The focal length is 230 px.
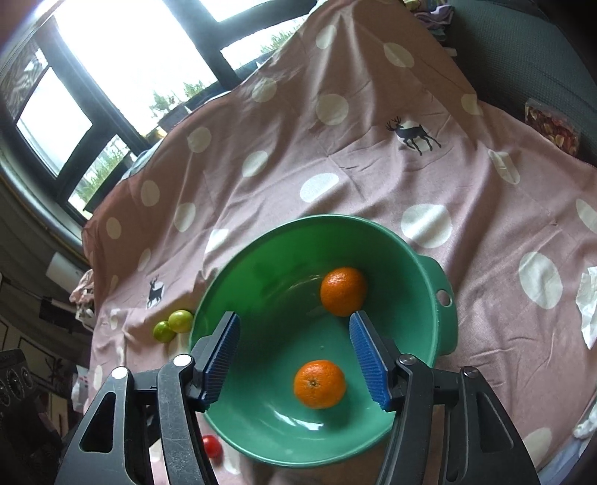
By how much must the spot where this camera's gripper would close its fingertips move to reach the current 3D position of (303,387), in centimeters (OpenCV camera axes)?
(0.3, 6.8, 3.3)

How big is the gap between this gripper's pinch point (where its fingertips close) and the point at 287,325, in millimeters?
120

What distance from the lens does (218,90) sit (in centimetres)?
90.9

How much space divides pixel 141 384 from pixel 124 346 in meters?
0.407

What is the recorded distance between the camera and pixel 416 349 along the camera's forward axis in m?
0.147

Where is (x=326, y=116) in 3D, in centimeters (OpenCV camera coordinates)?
(5.7, -27.8, 39.5)

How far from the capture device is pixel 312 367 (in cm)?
17.2

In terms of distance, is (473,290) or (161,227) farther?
(161,227)

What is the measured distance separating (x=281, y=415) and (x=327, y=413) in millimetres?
43

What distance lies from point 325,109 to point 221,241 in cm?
32.5

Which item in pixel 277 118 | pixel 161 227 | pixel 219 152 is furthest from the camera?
pixel 161 227

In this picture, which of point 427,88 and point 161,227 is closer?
point 427,88

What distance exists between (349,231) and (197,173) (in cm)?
43.8

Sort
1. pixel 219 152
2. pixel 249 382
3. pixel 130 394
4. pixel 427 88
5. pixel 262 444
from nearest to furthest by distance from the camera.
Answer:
1. pixel 130 394
2. pixel 262 444
3. pixel 249 382
4. pixel 427 88
5. pixel 219 152

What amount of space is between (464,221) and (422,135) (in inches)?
8.15

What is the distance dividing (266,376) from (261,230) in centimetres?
22.1

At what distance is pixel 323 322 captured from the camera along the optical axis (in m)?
0.228

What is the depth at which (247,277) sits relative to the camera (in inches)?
9.49

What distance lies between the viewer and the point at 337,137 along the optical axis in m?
0.391

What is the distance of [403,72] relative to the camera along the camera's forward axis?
293 mm

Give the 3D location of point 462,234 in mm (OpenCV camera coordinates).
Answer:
(174, -23, 198)

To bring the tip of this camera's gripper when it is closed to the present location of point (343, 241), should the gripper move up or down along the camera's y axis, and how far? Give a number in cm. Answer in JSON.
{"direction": "up", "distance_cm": 5.0}

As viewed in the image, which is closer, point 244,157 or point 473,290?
point 473,290

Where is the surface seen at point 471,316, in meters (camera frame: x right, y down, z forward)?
(0.160, 0.056, 0.163)

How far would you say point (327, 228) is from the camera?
207mm

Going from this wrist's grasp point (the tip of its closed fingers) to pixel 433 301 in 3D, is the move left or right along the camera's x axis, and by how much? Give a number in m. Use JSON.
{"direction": "right", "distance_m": 0.080}

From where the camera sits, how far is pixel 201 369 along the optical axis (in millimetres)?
72
